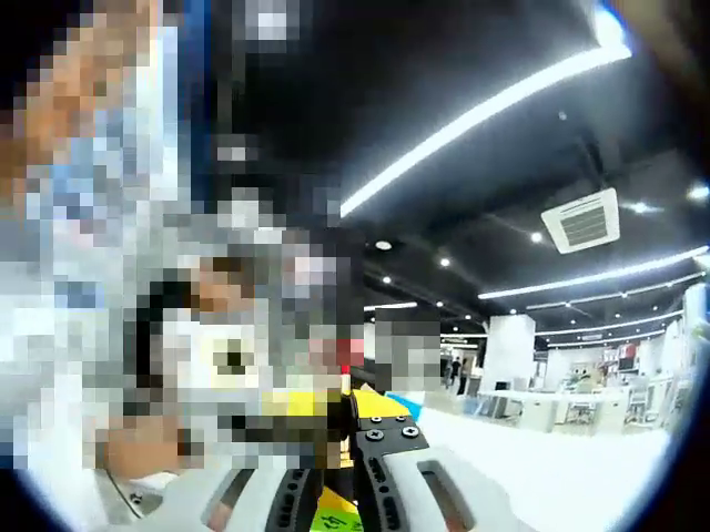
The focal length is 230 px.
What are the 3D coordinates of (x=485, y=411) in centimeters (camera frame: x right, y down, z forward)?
(299.7, 286.3, 371.8)

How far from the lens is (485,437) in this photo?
2.193 feet

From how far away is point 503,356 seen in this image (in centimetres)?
486.5

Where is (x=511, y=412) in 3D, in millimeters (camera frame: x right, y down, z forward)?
(3978, 3220, 3797)

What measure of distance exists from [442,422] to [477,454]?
0.46 meters

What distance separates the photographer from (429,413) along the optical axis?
3.620 feet

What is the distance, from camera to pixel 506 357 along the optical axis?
15.631ft

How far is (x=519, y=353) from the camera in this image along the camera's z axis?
451.4 cm

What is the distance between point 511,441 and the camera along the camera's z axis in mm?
570

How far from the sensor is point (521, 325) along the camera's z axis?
4.81 m

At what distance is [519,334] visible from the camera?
4.75 meters

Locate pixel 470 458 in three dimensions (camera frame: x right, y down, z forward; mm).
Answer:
(379, 543, 467)

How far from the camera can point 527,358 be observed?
15.077 feet
